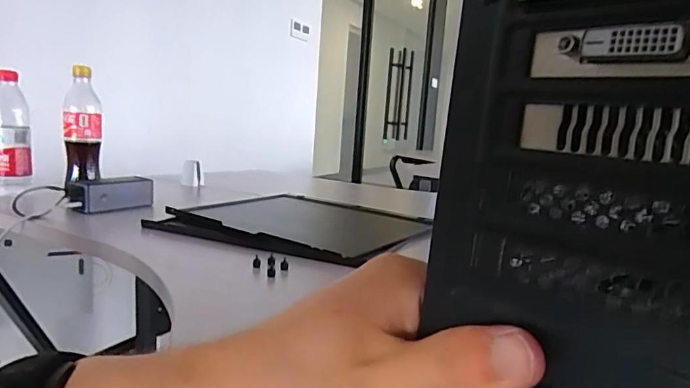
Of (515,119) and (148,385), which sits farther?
(148,385)

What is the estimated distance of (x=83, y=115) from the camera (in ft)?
3.034

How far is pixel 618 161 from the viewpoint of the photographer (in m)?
0.129

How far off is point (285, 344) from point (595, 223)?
0.103m

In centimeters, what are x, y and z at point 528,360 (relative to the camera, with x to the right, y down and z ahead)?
(5.0, 4.5, 13.6)

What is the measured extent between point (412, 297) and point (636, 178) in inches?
3.24

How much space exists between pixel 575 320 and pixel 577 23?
0.265ft

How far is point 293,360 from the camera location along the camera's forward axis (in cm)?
16.6

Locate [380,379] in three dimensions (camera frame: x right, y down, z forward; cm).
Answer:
(1.1, 6.0, 16.3)

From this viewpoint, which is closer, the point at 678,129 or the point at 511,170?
the point at 678,129

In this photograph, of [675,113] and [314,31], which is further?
[314,31]

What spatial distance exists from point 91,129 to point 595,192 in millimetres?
963

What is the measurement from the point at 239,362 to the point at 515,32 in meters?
0.138

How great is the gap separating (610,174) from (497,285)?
0.154 feet

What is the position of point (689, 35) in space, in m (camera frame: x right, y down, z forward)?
(0.079, -0.036, 0.115)

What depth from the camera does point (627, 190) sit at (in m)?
0.128

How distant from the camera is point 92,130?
93.4 centimetres

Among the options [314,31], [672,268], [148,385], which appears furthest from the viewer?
[314,31]

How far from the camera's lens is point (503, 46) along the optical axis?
0.153 metres

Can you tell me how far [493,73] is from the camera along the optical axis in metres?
0.156

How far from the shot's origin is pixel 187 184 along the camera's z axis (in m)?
1.196

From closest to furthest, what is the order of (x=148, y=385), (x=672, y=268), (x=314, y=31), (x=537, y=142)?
1. (x=672, y=268)
2. (x=537, y=142)
3. (x=148, y=385)
4. (x=314, y=31)

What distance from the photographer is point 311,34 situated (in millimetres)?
2635
